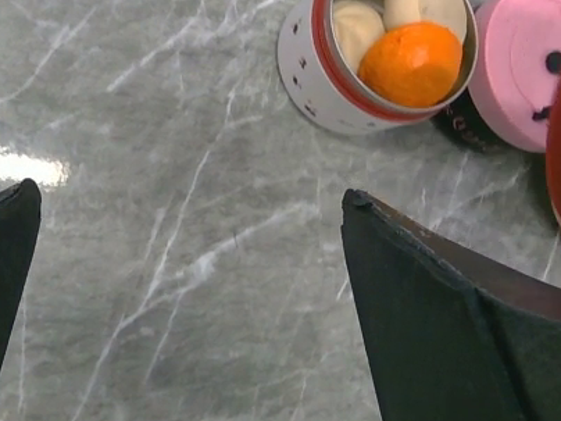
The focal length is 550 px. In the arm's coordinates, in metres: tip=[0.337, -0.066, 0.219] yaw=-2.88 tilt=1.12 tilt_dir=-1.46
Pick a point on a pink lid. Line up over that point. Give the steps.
Pink lid: pixel (528, 29)
Going straight down, the gripper lands at: (101, 229)
Gap right in the image ~ 0.273 m
Gap up in the image ~ 0.139 m
Image right, in the arm's axes = (cos(yaw), sin(yaw)) = (cos(-2.88), sin(-2.88)) = (-0.966, -0.259)
Image up, in the arm's axes = (-sin(yaw), cos(yaw)) = (0.259, -0.966)
Move = gap right * image right + gap up * image up = 0.273 * (-0.966, -0.259) + 0.139 * (0.259, -0.966) = (-0.228, -0.205) m
Target = tip + move = (0.337, -0.066) + (-0.228, -0.205) = (0.109, -0.271) m
Distance to move = sqrt((-0.228)**2 + (-0.205)**2) = 0.307 m
Already lined up (within 0.02 m)? 0.307 >= 0.02, so no
